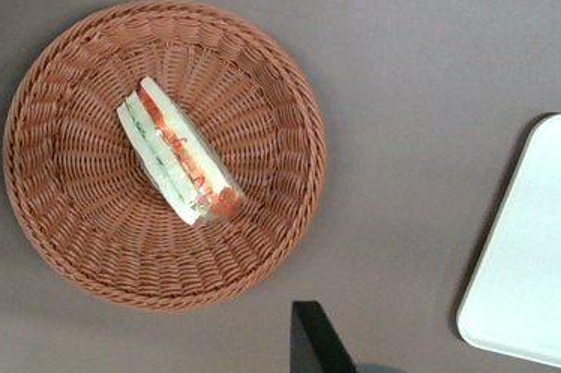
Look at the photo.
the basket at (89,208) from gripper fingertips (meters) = 0.43
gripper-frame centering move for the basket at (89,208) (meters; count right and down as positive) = [-0.09, 0.11]
